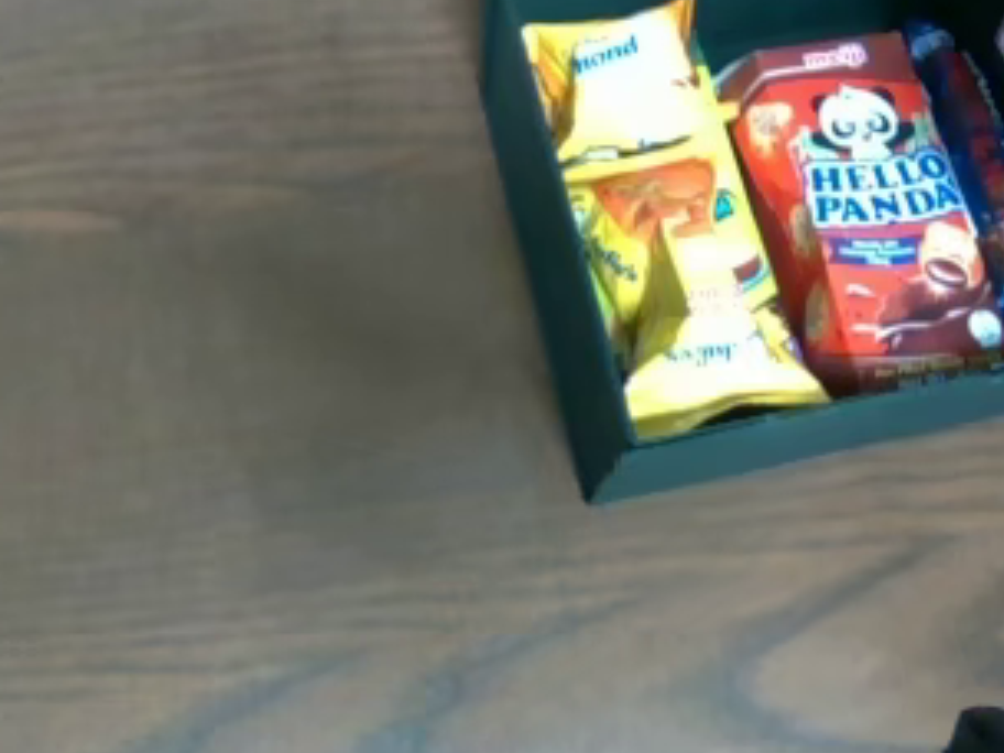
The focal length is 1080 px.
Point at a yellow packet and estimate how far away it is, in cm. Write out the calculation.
Position in the image: (629, 100)
Endpoints: (610, 22), (642, 150)
Apparent size = sqrt((642 - 610)^2 + (150 - 22)^2) = 132 px
Actual size ≈ 4.7 cm
Depth = focal length * actual size / apparent size = 1080 * 4.7 / 132 = 38.5 cm
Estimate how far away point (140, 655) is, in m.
0.381
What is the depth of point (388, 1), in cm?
46.2
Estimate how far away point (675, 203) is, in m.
0.360
